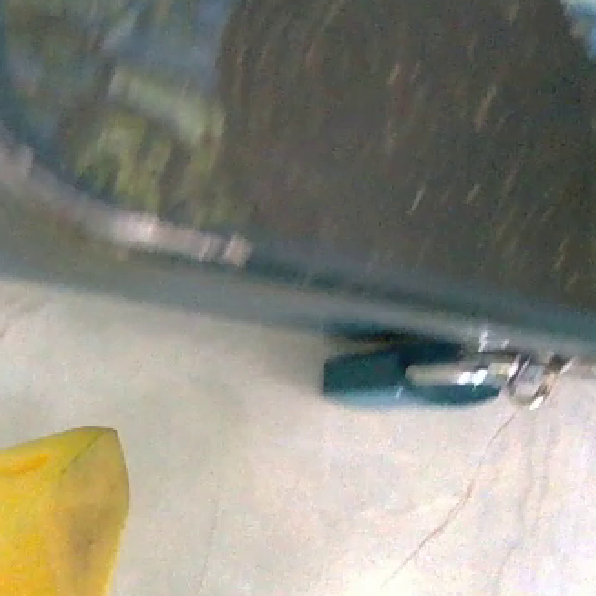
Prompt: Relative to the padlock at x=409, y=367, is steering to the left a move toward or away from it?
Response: away from

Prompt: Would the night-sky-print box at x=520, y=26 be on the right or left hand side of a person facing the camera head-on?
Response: left

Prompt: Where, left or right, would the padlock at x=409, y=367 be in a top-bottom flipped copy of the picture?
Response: right

